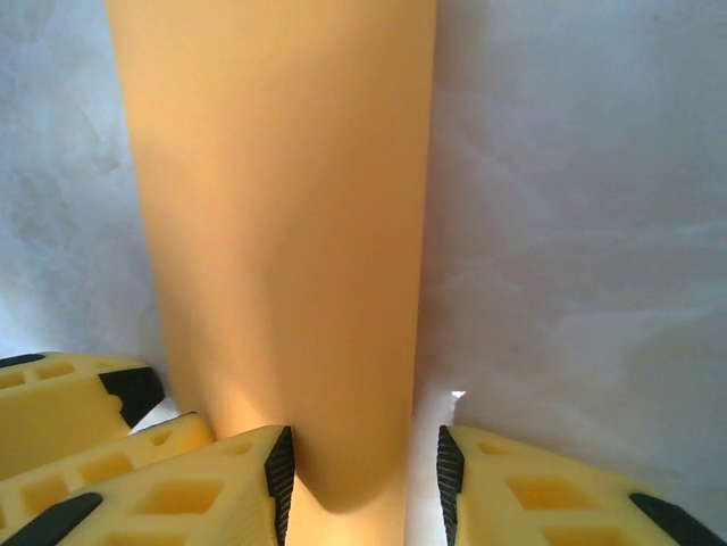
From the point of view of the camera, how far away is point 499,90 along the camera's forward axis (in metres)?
0.07

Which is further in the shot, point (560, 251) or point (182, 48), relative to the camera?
point (182, 48)

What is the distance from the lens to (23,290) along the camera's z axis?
0.19 m

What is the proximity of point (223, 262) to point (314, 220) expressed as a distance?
0.03 metres

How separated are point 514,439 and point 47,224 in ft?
0.55

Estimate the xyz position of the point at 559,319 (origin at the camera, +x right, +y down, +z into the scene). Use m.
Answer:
(0.034, 0.007, 0.076)

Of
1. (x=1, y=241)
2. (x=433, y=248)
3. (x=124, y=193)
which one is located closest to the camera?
(x=433, y=248)

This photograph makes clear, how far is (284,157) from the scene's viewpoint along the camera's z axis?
0.296 ft

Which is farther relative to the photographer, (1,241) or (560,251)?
(1,241)

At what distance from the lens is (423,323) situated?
0.09 m

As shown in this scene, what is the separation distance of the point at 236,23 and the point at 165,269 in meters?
0.07

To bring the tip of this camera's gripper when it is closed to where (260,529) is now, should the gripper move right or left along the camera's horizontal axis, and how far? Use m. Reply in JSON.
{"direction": "left", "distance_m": 0.017}

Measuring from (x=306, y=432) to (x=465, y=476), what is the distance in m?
0.05

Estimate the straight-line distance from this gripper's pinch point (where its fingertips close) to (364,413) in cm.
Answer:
0.8

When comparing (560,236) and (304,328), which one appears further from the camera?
(304,328)

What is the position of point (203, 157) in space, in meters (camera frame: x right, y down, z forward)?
(-0.037, -0.028, 0.103)

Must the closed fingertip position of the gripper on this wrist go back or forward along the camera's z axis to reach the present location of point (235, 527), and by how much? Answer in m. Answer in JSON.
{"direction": "back", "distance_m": 0.034}

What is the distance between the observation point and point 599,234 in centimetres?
6.9

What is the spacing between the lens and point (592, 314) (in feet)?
0.24

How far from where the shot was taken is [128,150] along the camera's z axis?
122 millimetres

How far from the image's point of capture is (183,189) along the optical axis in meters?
0.11

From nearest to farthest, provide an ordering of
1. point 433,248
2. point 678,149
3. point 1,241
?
point 678,149
point 433,248
point 1,241

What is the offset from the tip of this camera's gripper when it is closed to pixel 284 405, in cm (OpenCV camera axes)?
(-2.0, -0.4, 1.8)

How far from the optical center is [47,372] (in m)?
0.14

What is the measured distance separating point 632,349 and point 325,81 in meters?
0.07

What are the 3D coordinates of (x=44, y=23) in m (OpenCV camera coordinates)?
(-0.089, -0.071, 0.124)

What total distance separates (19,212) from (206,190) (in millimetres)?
112
